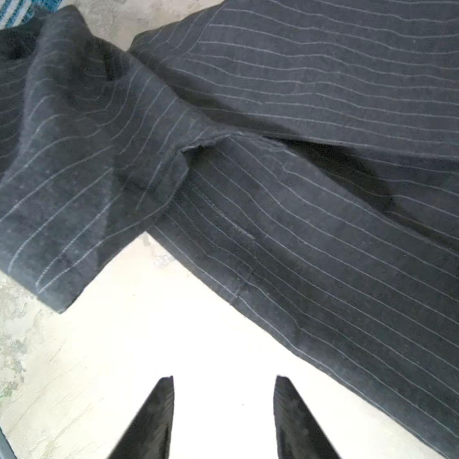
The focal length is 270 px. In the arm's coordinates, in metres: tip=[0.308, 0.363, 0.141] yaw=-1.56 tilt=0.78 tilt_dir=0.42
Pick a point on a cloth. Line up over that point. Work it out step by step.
Cloth: at (364, 158)
Where the gripper would land: (279, 349)
Error right in the image ≈ 0.069 m
Error up in the image ≈ 0.126 m
Image right, in the arm's axes = (cos(yaw), sin(yaw)) = (cos(-1.56), sin(-1.56)) = (0.011, -1.000)
Image up, in the arm's axes = (-sin(yaw), cos(yaw)) = (1.000, 0.011)
Move = error right × image right + error up × image up = 0.069 × (0.011, -1.000) + 0.126 × (1.000, 0.011) = (0.127, -0.068) m
Goal = tip + move = (0.308, 0.363) + (0.127, -0.068) = (0.435, 0.295) m
Distance to move = √(0.127² + (-0.068)²) = 0.144 m
Lined up to begin with (within 0.02 m)? 0.144 ≥ 0.02, so no
